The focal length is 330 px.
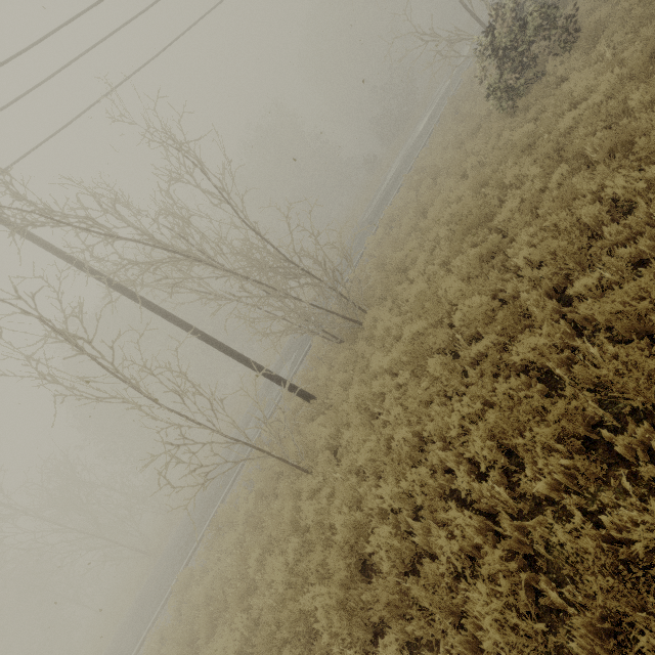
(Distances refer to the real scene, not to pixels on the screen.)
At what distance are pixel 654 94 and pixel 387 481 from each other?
7358 mm

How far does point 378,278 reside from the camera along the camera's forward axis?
12.8m

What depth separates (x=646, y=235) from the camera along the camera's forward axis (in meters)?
4.15

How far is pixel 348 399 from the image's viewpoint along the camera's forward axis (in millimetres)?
8219

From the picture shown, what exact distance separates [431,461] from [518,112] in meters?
10.9

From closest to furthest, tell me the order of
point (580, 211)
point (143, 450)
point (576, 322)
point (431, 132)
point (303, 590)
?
point (576, 322)
point (580, 211)
point (303, 590)
point (431, 132)
point (143, 450)

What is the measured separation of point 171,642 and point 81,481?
760 inches

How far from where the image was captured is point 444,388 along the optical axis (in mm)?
5852

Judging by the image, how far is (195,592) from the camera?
10.2 meters

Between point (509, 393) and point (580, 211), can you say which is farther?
point (580, 211)

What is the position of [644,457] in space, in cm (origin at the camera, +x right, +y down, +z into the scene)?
(298, 123, 308)

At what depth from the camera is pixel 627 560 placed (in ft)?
9.39

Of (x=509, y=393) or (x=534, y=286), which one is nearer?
(x=509, y=393)

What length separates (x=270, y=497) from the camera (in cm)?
1022

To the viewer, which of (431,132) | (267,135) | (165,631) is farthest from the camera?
(267,135)

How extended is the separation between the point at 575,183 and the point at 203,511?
18.9 m

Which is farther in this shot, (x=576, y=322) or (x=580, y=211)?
(x=580, y=211)

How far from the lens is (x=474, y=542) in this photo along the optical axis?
3.69 meters

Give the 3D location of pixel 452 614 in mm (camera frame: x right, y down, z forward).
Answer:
(1452, 3325, 3793)

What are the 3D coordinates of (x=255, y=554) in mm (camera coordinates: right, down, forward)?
(-1763, 5537, 8000)

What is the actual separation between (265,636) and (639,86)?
11.7 meters
